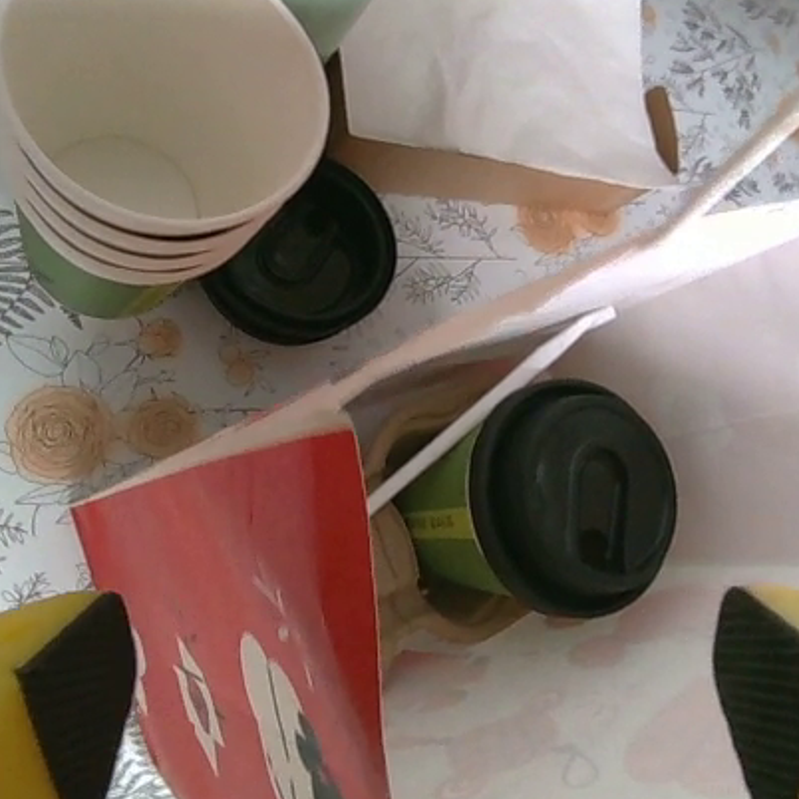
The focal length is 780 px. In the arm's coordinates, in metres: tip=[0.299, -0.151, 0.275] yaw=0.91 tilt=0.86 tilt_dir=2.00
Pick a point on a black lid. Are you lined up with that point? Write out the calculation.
Black lid: at (315, 271)
Going straight down, the gripper lands at: (118, 589)
Error right in the image ≈ 0.072 m
Error up in the image ≈ 0.142 m
Image right, in the arm's axes = (cos(yaw), sin(yaw)) = (cos(0.91), sin(0.91)) = (0.614, 0.790)
Image up, in the arm's axes = (-sin(yaw), cos(yaw)) = (-0.790, 0.614)
Move = error right × image right + error up × image up = 0.072 × (0.614, 0.790) + 0.142 × (-0.790, 0.614) = (-0.068, 0.144) m
New position = tip + move = (0.299, -0.151) + (-0.068, 0.144) = (0.231, -0.007) m
Length of the move = √((-0.068)² + 0.144²) = 0.159 m
Lined up (within 0.02 m)? 0.159 ≥ 0.02, so no
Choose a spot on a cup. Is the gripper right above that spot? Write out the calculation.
Cup: at (159, 86)
Going straight down, the gripper lands at: (118, 589)
Error right in the image ≈ -0.015 m, ignoring height (the point only appears right of the landing spot because of the viewpoint)
Error up in the image ≈ 0.167 m
Image right, in the arm's axes = (cos(yaw), sin(yaw)) = (cos(0.91), sin(0.91)) = (0.614, 0.790)
Image up, in the arm's axes = (-sin(yaw), cos(yaw)) = (-0.790, 0.614)
Move = error right × image right + error up × image up = -0.015 × (0.614, 0.790) + 0.167 × (-0.790, 0.614) = (-0.141, 0.091) m
New position = tip + move = (0.299, -0.151) + (-0.141, 0.091) = (0.158, -0.060) m
Length of the move = √((-0.141)² + 0.091²) = 0.168 m
Lined up (within 0.02 m)? 0.168 ≥ 0.02, so no
